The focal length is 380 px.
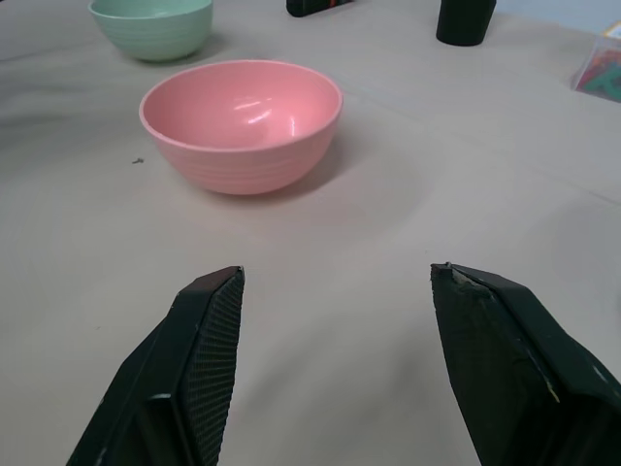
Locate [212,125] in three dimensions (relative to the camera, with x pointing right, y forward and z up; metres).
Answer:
(-0.070, 0.291, 0.082)

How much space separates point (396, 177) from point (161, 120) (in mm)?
170

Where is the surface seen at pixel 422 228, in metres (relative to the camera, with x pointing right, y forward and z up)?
(0.075, 0.244, 0.003)

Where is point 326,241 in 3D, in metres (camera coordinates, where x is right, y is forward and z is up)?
(0.013, 0.235, -0.005)

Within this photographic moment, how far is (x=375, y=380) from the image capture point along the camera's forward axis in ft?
0.557

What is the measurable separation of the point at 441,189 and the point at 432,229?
4.4 cm

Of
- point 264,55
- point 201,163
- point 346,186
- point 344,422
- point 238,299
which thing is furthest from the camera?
point 264,55

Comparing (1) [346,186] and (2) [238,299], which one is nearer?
(2) [238,299]

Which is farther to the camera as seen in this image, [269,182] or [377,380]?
[269,182]

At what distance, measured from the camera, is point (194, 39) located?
421 mm

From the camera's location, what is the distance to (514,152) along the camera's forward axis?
30.7 centimetres

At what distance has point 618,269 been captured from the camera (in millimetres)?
220

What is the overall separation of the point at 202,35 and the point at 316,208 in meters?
0.292

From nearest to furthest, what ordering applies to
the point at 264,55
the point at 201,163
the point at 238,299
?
1. the point at 238,299
2. the point at 201,163
3. the point at 264,55

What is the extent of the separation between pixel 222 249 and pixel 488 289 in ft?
0.576

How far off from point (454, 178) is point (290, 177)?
4.95 inches

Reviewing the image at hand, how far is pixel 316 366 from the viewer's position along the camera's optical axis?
17.6cm

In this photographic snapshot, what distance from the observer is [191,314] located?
2.77 inches

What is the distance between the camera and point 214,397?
0.072 meters

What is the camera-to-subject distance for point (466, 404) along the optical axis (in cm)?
7.9

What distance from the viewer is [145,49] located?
40.9cm

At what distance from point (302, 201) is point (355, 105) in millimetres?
151

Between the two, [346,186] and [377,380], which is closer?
[377,380]
